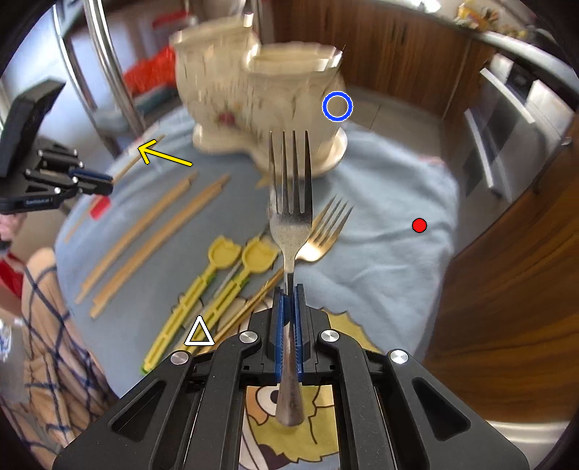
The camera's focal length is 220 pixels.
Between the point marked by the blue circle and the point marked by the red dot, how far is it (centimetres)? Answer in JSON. {"answer_cm": 12.9}
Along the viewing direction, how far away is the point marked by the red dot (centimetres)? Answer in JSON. {"answer_cm": 18.4}
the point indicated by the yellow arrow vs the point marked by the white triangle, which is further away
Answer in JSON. {"answer": "point indicated by the yellow arrow"}
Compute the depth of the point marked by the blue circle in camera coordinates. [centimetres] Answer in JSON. {"answer_cm": 15.4}
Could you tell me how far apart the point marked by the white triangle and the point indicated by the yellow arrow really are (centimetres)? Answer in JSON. {"answer_cm": 28.8}
